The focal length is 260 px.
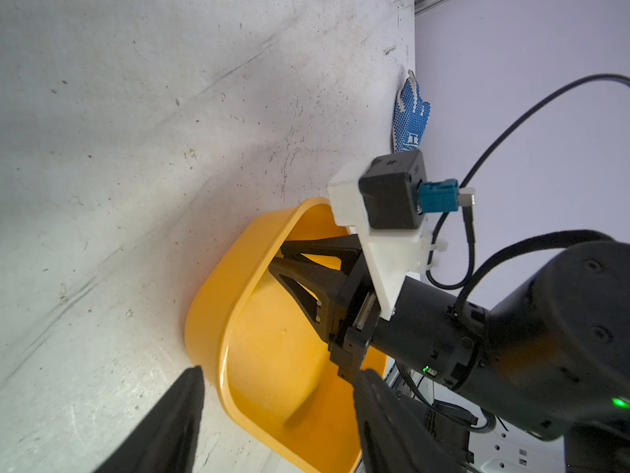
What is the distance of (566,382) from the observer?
12.1 cm

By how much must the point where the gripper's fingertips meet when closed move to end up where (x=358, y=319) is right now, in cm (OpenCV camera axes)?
(3.8, 0.1, 8.3)

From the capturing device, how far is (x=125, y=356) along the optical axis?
153 millimetres

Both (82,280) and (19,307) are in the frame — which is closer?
(19,307)

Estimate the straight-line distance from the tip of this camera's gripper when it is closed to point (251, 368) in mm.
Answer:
163

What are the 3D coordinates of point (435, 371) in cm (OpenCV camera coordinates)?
(7.5, 8.0, 18.1)

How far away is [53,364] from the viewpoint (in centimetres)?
12.5

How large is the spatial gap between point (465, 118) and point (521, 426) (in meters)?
0.604

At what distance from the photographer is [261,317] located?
246mm

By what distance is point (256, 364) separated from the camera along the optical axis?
243mm

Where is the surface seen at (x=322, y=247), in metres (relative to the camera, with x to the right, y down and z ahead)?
(0.004, 0.008, 0.226)

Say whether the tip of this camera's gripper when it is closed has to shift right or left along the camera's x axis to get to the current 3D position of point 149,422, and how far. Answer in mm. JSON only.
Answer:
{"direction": "left", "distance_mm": 32}

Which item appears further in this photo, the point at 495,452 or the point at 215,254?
the point at 495,452

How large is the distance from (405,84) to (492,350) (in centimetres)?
48.4

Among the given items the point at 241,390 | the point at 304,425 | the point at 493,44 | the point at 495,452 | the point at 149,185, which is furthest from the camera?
the point at 493,44

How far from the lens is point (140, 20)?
0.153m

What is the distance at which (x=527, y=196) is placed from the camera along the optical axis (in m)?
0.590

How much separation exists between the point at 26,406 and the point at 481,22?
0.834 metres

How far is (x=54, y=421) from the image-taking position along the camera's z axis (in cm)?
12.6

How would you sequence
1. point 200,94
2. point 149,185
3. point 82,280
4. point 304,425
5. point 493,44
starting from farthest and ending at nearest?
point 493,44, point 304,425, point 200,94, point 149,185, point 82,280

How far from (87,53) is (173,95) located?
0.050 meters

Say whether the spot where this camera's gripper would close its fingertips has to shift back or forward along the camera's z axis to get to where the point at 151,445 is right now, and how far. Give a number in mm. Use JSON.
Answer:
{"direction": "back", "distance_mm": 35}

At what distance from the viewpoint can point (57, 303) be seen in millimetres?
125

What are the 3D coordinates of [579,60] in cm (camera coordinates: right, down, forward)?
(46.4, -29.3, 52.9)

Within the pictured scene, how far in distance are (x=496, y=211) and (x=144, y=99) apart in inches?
26.54

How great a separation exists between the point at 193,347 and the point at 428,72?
2.358 ft

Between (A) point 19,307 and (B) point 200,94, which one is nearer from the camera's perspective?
(A) point 19,307
